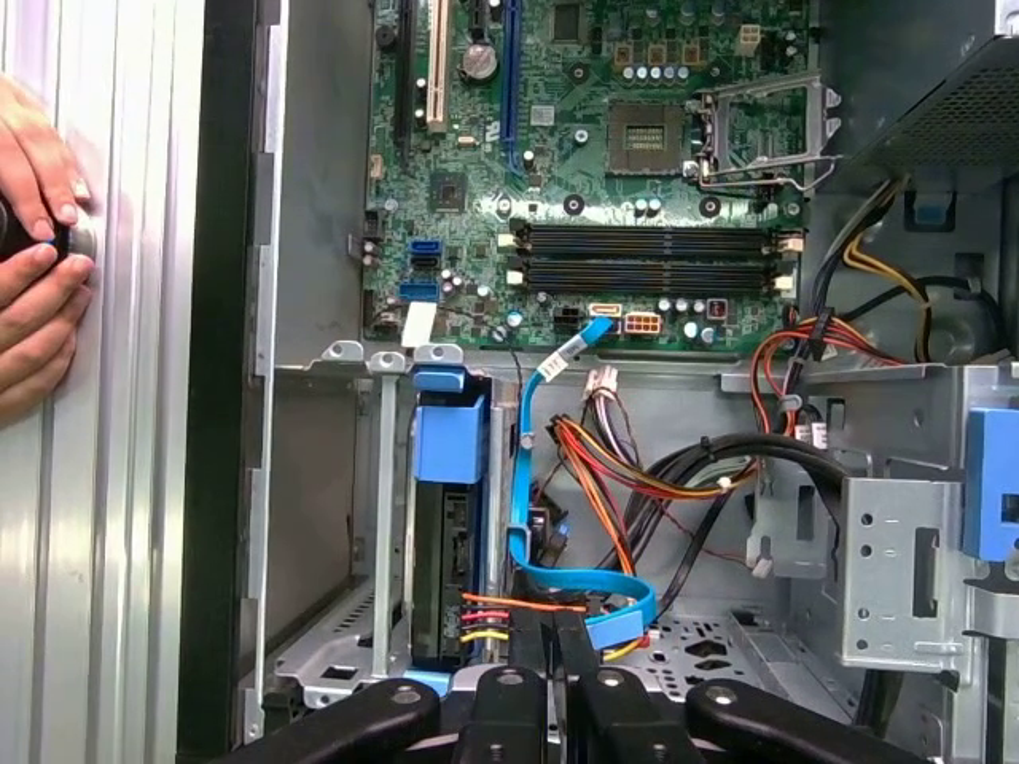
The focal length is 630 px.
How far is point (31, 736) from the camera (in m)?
0.40
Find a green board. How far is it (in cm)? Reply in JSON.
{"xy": [451, 191], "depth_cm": 36.1}
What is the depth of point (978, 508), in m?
0.19
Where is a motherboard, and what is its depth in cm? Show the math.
Position in the image: (585, 158)
Endpoints: (370, 168), (816, 178)
Span in the image = √((816 - 370)² + (178 - 168)²) = 446 px
Actual span ≈ 24.5 cm
Distance from the camera = focal length × actual span / span in the image = 630 × 24.5 / 446 = 34.6 cm
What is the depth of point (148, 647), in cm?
39.9
